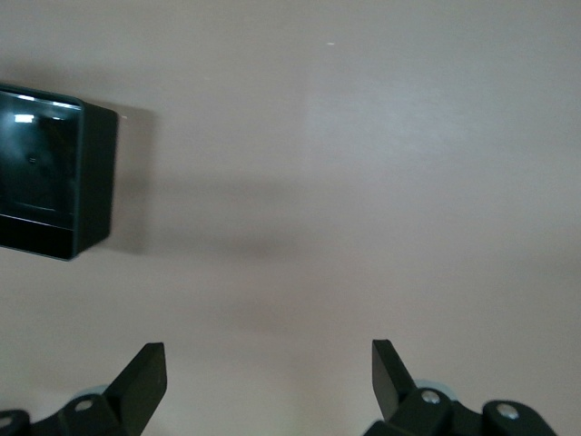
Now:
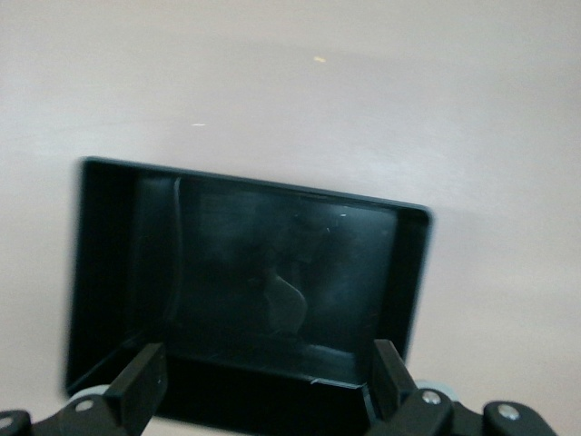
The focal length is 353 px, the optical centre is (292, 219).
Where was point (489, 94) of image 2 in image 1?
out of view
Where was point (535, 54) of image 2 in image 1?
out of view
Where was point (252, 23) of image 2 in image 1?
out of view
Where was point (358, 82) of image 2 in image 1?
out of view
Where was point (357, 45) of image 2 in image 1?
out of view
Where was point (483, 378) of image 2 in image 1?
[563, 225]
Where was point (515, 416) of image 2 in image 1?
on the gripper
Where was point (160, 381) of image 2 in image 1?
on the gripper
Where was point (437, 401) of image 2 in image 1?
on the gripper
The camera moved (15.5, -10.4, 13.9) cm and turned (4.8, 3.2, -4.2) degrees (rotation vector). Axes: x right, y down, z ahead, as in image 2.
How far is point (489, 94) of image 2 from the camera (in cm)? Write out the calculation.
In image 1: out of view, so can't triangulate
Estimated depth ≈ 37.9 cm
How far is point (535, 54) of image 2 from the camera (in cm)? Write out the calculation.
In image 1: out of view, so can't triangulate
Estimated depth ≈ 37.1 cm
